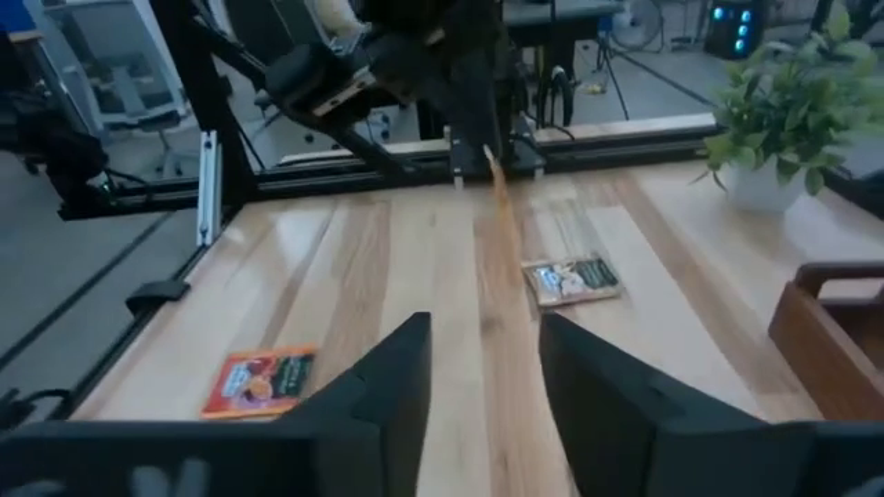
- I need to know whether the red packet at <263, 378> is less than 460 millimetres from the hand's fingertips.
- Yes
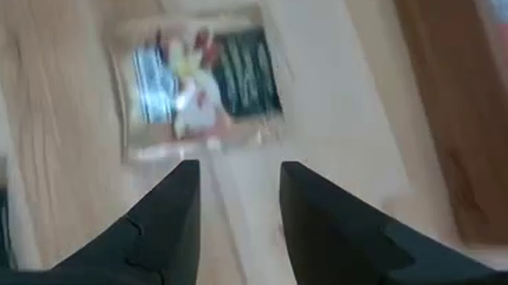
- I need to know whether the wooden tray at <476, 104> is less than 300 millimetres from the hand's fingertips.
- Yes
